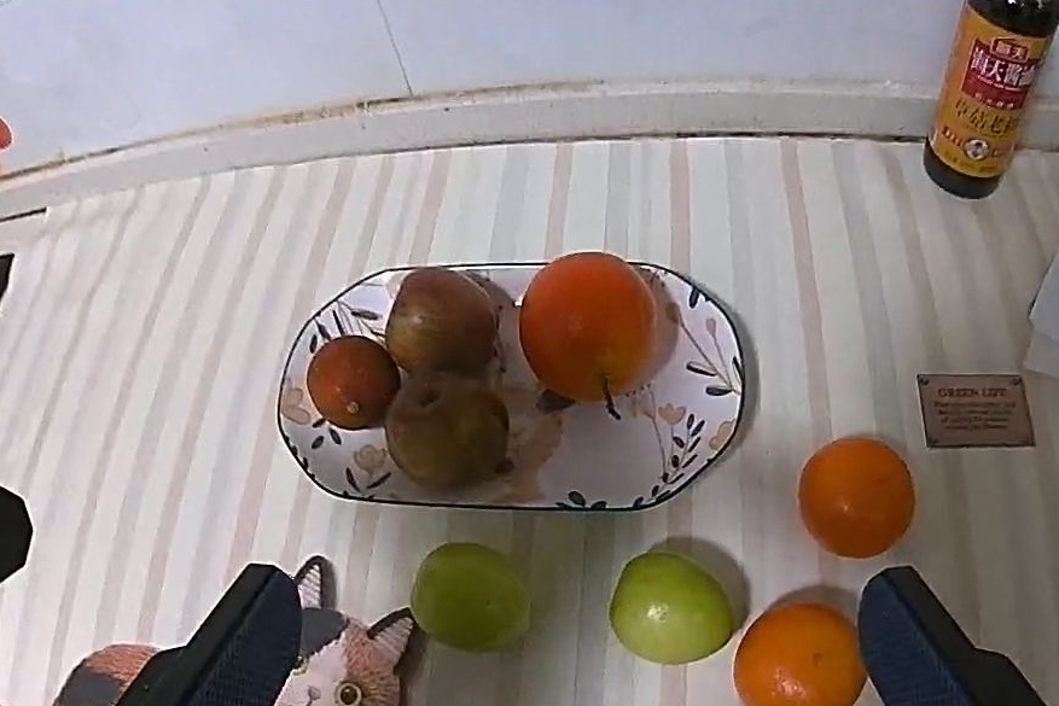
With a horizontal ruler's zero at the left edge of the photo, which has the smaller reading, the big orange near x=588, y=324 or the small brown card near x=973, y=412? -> The big orange.
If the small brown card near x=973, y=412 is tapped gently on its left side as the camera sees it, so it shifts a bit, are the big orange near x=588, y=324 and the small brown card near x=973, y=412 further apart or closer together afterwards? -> Further apart.
